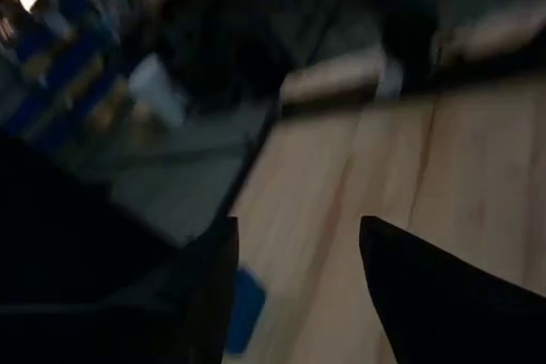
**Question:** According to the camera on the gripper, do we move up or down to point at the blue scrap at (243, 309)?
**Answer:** Down in the wrist-cam view.

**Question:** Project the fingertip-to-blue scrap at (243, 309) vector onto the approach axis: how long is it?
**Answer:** 32 centimetres from the fingertips.

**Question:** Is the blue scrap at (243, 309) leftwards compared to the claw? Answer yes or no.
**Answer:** Yes.

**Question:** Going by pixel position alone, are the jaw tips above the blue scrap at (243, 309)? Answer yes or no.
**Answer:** Yes.

